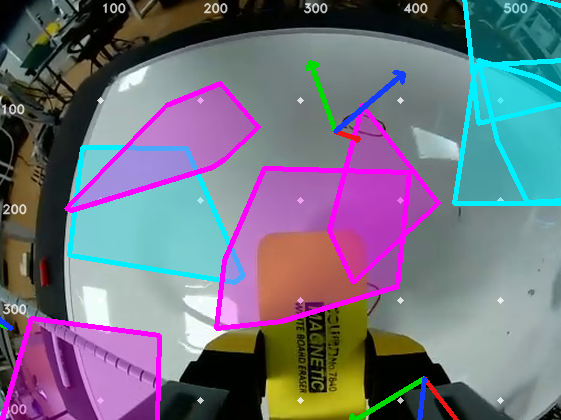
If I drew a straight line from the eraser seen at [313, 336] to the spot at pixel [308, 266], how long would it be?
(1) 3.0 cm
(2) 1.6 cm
1
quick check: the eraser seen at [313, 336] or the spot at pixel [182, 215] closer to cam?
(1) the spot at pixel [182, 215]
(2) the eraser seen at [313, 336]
2
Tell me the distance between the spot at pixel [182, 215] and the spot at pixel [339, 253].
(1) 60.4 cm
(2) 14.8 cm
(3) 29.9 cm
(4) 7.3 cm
2
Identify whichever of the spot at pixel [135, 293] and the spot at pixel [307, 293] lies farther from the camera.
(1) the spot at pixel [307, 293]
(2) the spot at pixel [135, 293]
2
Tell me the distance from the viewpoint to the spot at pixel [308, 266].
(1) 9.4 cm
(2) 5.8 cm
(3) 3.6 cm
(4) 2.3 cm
1
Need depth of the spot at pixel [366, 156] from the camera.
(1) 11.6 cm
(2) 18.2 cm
2
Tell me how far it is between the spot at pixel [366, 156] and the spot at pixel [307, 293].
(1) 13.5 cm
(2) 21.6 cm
1
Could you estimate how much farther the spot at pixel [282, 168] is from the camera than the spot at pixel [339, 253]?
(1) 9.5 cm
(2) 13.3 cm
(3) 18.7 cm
1
